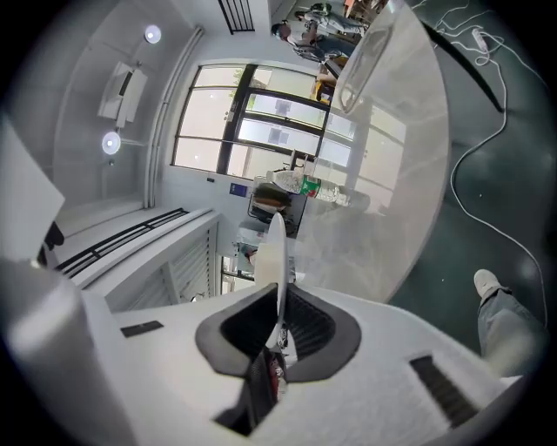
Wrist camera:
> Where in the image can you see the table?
(396, 175)
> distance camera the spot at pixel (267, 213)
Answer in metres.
3.23
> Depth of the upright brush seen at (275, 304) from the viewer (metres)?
no upright brush in this image
